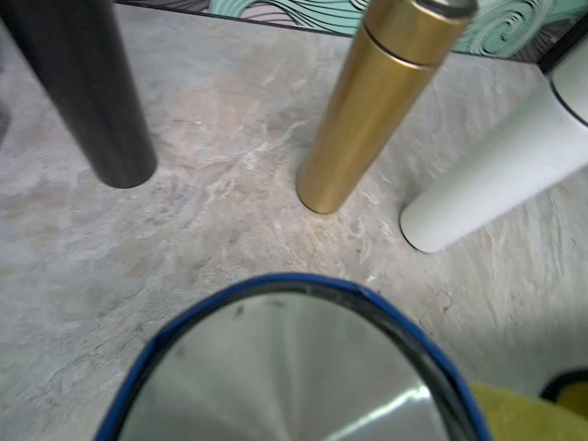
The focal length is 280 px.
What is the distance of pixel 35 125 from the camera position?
1.030ft

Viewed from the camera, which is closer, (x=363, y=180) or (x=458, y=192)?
(x=458, y=192)

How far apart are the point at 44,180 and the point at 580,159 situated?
1.557ft

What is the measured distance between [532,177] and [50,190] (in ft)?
1.459

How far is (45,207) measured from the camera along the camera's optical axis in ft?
0.917

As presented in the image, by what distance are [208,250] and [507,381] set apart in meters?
0.352

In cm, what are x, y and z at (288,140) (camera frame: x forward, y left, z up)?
(38.6, 0.7, 10.3)

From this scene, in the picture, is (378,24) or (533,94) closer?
(378,24)

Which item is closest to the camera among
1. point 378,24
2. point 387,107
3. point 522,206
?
point 378,24

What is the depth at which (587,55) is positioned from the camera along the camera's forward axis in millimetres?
181

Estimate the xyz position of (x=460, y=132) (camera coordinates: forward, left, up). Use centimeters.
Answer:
(47.8, -28.0, 13.8)

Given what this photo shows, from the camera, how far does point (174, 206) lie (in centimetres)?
31.0

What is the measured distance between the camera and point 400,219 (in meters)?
0.368

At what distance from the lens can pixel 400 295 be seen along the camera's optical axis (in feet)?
1.066

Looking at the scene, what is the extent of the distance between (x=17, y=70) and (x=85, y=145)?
20.7 cm

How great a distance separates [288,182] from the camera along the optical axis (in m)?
0.357

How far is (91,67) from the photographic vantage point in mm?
192

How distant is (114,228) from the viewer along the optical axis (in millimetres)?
286

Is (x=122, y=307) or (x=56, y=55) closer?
(x=56, y=55)

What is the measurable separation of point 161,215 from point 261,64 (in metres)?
0.276

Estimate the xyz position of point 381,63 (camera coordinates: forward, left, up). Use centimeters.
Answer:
(18.5, -5.7, 9.7)

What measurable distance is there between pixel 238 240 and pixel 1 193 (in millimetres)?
236

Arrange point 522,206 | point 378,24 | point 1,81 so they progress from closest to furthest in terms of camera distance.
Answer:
point 378,24 < point 1,81 < point 522,206
